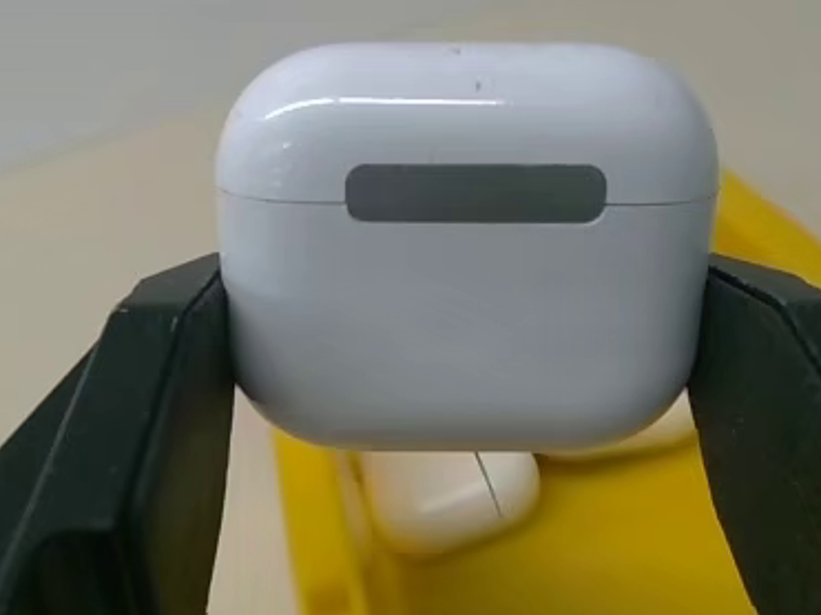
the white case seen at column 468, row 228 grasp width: 4.8 cm.
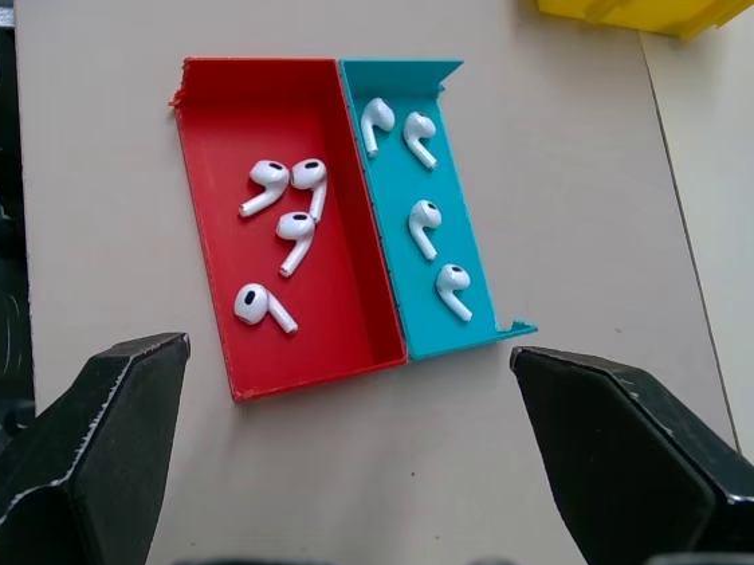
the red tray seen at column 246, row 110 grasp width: 7.8 cm.
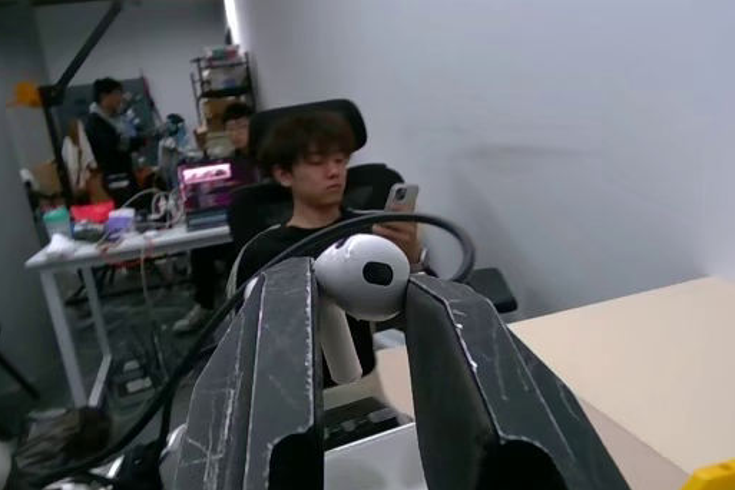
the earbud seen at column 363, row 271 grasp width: 1.6 cm.
